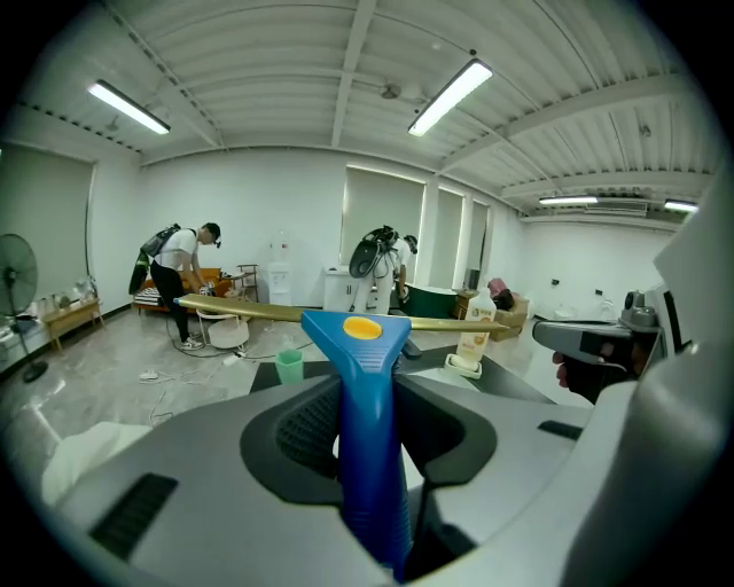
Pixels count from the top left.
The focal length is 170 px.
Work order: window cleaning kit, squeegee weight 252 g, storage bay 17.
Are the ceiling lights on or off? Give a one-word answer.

On

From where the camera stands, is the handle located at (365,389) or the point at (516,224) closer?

The handle located at (365,389) is closer to the camera.

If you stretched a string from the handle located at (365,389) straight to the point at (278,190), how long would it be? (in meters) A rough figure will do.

It comes to 3.1 meters.

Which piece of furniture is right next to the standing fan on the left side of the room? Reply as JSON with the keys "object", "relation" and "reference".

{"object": "wooden bench", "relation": "next to", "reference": "standing fan"}

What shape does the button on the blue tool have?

It is an oval.

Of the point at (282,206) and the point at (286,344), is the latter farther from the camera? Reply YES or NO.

NO

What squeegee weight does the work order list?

The work order lists a squeegee weight of 252 g.

